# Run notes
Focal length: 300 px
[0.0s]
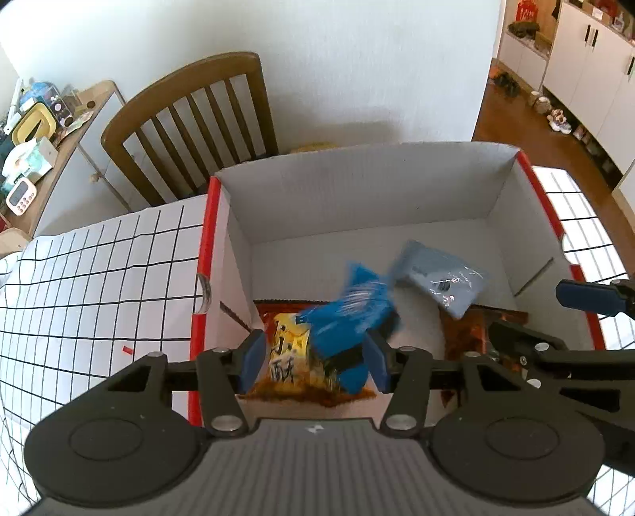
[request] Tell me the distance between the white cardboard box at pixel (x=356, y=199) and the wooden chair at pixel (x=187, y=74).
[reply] 62cm.
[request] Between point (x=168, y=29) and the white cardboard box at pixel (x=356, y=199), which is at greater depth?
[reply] Point (x=168, y=29).
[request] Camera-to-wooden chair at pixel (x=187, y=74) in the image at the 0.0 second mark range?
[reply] 57cm.
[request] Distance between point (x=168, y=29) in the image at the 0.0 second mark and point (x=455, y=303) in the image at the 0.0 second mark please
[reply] 94cm.
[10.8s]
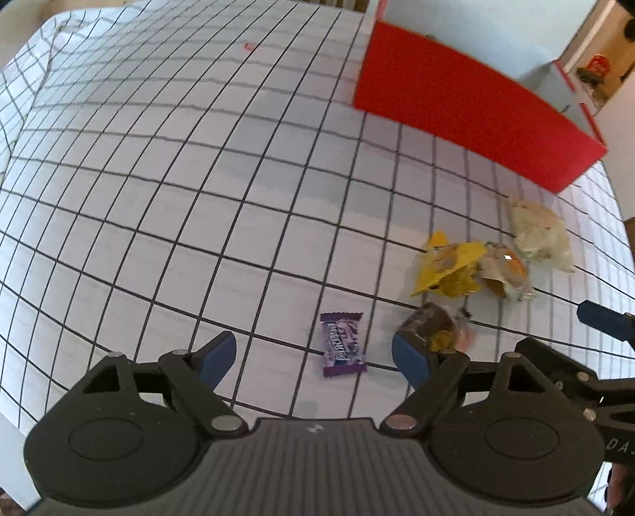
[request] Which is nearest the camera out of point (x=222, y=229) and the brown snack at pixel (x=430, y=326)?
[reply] The brown snack at pixel (x=430, y=326).
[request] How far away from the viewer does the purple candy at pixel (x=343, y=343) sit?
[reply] 19cm.
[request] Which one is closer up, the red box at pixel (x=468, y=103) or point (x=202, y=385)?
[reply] Point (x=202, y=385).
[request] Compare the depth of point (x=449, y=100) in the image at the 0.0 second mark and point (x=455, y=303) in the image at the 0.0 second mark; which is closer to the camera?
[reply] Point (x=455, y=303) in the image at the 0.0 second mark.
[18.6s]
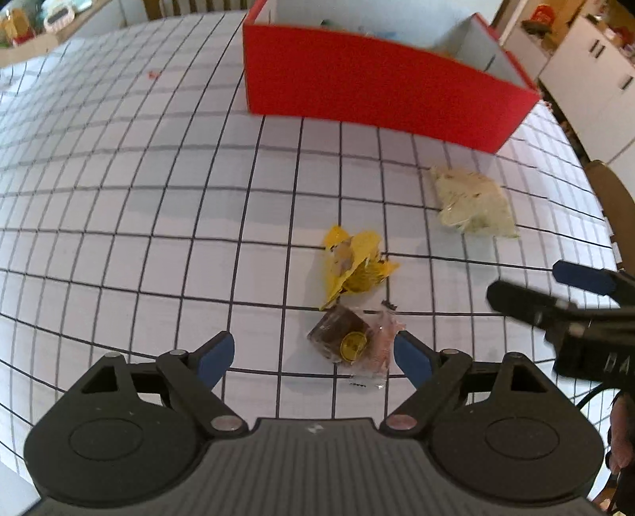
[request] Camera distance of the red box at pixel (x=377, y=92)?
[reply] 23cm.
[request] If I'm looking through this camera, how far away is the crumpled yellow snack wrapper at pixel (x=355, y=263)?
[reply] 18cm.
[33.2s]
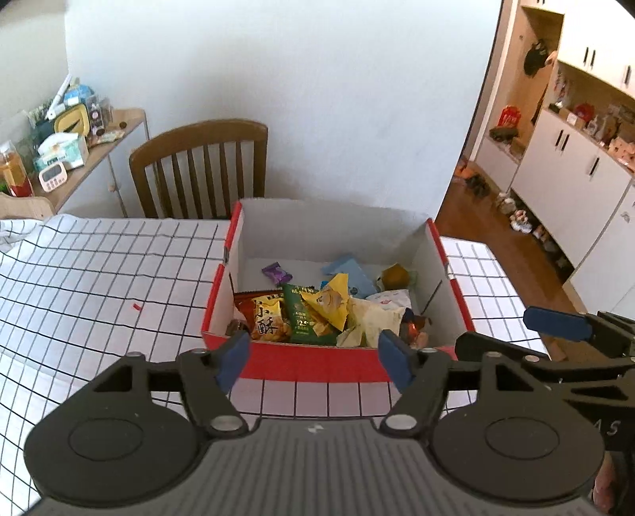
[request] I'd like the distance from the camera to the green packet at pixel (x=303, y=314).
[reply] 32cm.
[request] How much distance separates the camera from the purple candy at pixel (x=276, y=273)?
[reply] 44cm.
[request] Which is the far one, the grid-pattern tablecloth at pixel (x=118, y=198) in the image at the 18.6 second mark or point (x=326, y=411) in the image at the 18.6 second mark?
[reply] The grid-pattern tablecloth at pixel (x=118, y=198) in the image at the 18.6 second mark.
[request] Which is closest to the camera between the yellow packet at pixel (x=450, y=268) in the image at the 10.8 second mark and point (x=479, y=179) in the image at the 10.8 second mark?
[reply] The yellow packet at pixel (x=450, y=268) in the image at the 10.8 second mark.
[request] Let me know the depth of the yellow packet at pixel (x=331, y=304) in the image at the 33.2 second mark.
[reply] 32cm.
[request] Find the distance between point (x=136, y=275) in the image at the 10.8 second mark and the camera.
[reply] 19cm.
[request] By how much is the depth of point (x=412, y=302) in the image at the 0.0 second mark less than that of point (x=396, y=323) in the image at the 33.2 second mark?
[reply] 5cm.
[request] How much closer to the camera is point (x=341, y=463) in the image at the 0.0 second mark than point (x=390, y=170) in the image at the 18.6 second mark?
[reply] 21cm.
